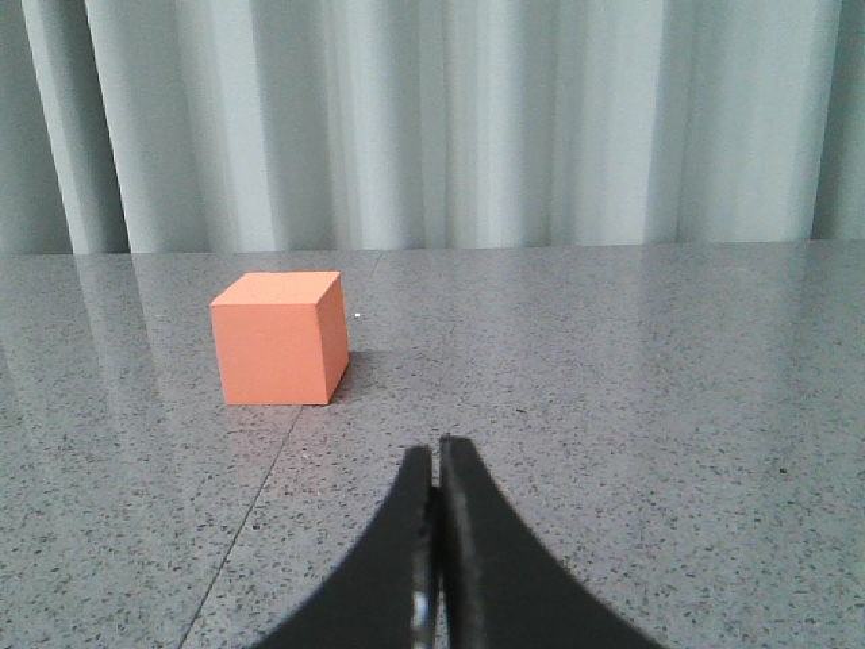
What lateral correction lines the TCP up with the orange cube in meters? Answer: Left: 0.088 metres
how far in front of the tool tip is the orange cube, along the approach
Report lengths in meters. Answer: 0.242 metres
